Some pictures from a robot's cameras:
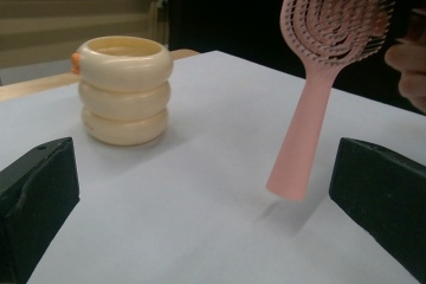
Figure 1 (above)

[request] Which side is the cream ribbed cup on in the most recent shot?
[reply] left
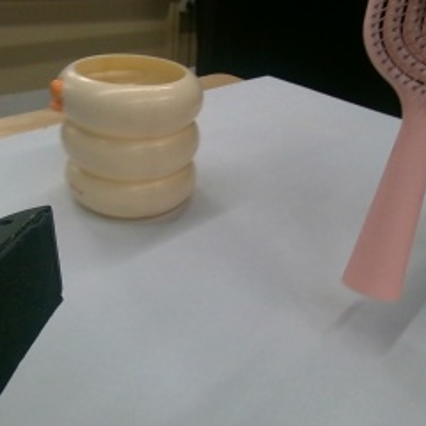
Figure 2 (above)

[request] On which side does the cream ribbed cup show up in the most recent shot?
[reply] left
